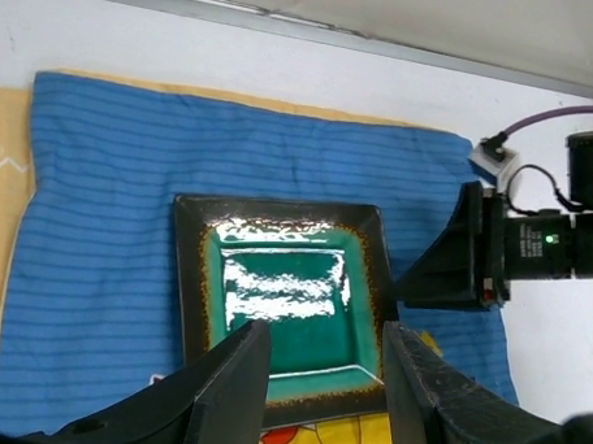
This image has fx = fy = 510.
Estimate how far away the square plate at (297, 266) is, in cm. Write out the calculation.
Physical span ~ 20.5 cm
Edges: (281, 200), (296, 424)
Span in the image = sqrt((296 - 281)**2 + (424 - 200)**2) = 225 px
Distance = focal length * physical span / span in the image = 510 * 20.5 / 225 = 46.5 cm
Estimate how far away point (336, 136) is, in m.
0.538
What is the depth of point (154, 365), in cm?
41.4
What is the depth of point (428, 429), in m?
0.074
